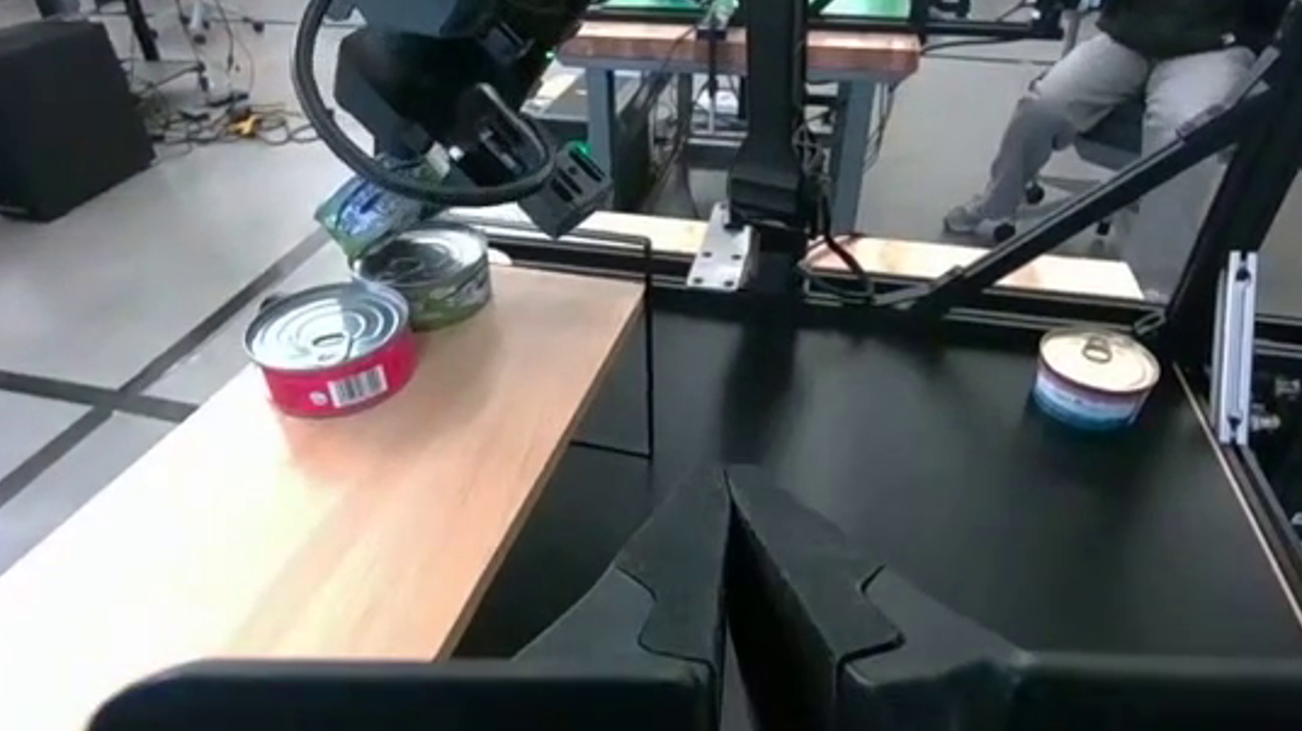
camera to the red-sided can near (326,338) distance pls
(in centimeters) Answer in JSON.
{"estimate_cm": 42.0}
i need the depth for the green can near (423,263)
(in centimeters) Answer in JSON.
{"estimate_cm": 47.8}
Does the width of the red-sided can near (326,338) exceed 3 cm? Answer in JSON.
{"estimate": true}
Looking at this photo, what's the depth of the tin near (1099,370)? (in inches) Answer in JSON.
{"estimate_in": 24.1}
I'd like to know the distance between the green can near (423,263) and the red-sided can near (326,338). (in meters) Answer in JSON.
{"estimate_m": 0.083}
